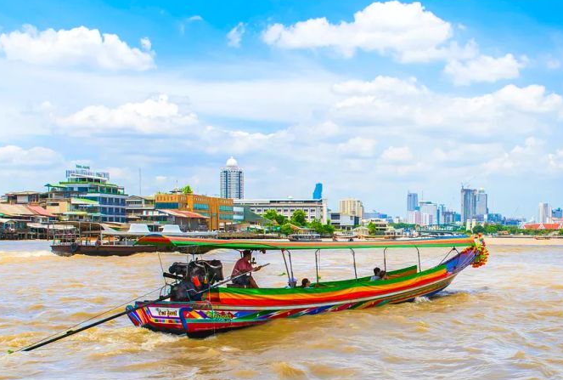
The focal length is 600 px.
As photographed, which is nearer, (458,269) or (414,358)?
(414,358)

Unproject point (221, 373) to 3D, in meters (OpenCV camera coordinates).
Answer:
(-1.02, 3.09, 10.20)

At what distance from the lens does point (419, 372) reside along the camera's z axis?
404 inches

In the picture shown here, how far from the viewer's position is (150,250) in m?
48.6

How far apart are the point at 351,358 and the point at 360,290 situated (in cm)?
401

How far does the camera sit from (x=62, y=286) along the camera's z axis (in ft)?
73.2

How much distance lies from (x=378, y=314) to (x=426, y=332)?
1970mm

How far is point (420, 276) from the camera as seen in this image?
56.4 feet

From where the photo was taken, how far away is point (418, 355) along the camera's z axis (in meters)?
11.5

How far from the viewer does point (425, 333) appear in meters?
13.5

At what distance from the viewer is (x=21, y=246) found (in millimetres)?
60431

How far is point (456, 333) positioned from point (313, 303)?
3.26 metres

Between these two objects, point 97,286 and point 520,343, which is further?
point 97,286

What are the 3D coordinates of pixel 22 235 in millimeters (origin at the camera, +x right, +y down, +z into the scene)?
(-34221, 5955, 79765)

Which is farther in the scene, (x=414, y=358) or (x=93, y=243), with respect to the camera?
(x=93, y=243)

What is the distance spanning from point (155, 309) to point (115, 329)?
2.06 meters

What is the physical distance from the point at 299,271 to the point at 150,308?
2043 centimetres

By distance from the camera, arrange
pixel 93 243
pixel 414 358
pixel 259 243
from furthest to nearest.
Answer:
pixel 93 243 → pixel 259 243 → pixel 414 358

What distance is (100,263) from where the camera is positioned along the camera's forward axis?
35.6 metres

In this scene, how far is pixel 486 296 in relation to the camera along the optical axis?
19.9m

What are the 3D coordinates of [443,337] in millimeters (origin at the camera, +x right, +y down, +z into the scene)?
(3508, 3197, 13101)

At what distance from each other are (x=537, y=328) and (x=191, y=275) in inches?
325

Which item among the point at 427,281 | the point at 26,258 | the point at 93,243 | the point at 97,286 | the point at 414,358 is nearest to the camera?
the point at 414,358
